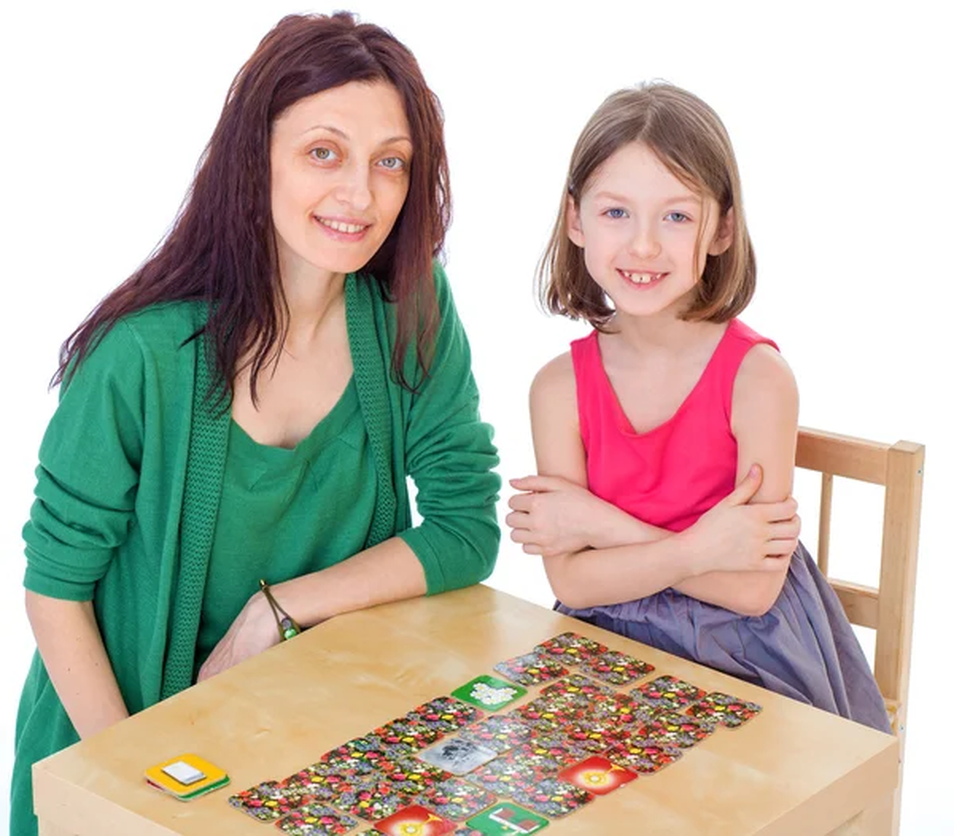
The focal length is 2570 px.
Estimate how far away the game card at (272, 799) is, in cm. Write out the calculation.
Edges: (229, 801), (305, 794)
True size ~ 5.8 cm
Size in pixels = sqrt((305 - 229)**2 + (801 - 794)**2) = 76 px
Depth = focal length * true size / size in pixels = 2570 * 5.8 / 76 = 196.1 cm
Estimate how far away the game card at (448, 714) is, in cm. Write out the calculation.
Edges: (405, 716), (481, 713)
True size ~ 6.0 cm
Size in pixels = sqrt((481 - 405)**2 + (716 - 713)**2) = 76 px
Depth = focal length * true size / size in pixels = 2570 * 6.0 / 76 = 202.9 cm
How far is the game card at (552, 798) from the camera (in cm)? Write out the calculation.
Edges: (512, 794), (592, 798)
True size ~ 6.1 cm
Size in pixels = sqrt((592 - 512)**2 + (798 - 794)**2) = 80 px
Depth = focal length * true size / size in pixels = 2570 * 6.1 / 80 = 196.0 cm
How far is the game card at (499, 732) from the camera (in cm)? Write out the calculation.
Edges: (459, 736), (531, 731)
True size ~ 5.6 cm
Size in pixels = sqrt((531 - 459)**2 + (736 - 731)**2) = 72 px
Depth = focal length * true size / size in pixels = 2570 * 5.6 / 72 = 199.9 cm
